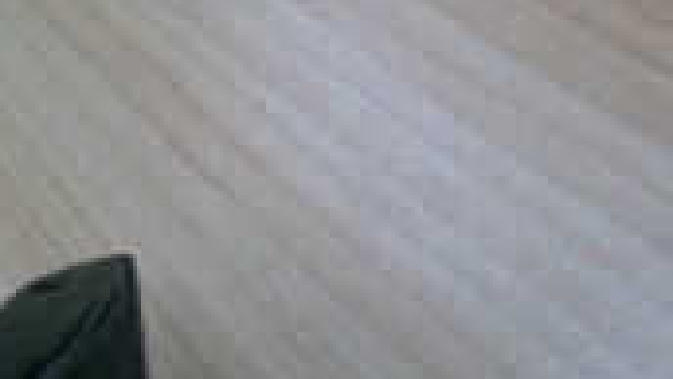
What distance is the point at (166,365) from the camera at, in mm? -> 107 millimetres
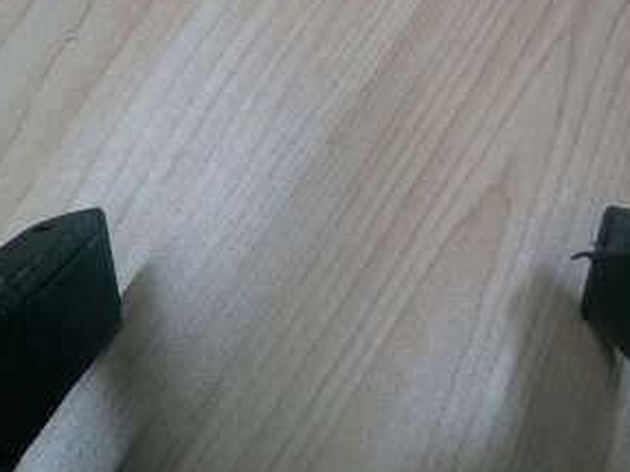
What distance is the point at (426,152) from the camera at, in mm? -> 110 millimetres
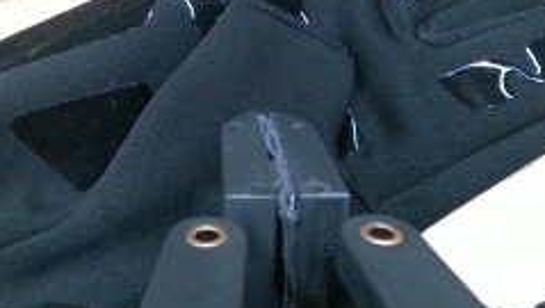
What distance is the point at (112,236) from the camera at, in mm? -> 103 millimetres
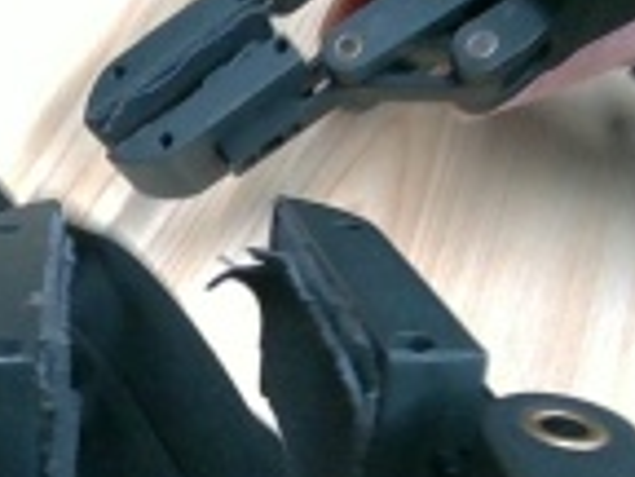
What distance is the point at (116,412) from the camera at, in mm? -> 187 millimetres
